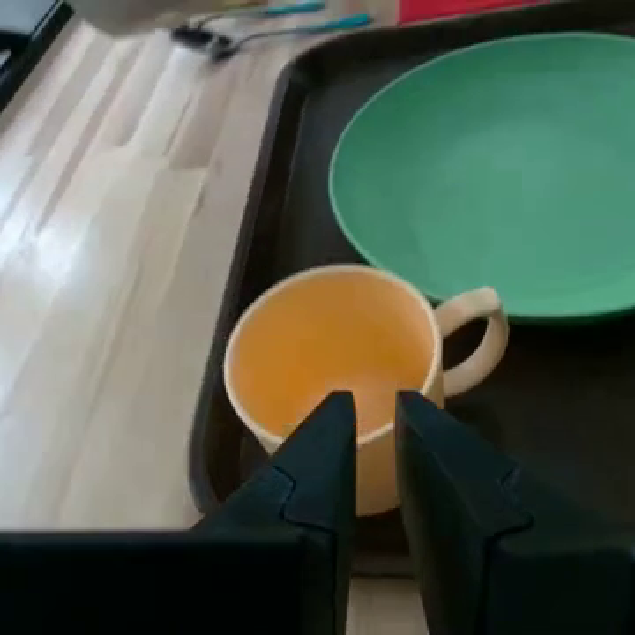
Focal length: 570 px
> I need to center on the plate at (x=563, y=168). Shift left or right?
right
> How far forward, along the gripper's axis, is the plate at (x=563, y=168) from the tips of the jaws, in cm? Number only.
30.2
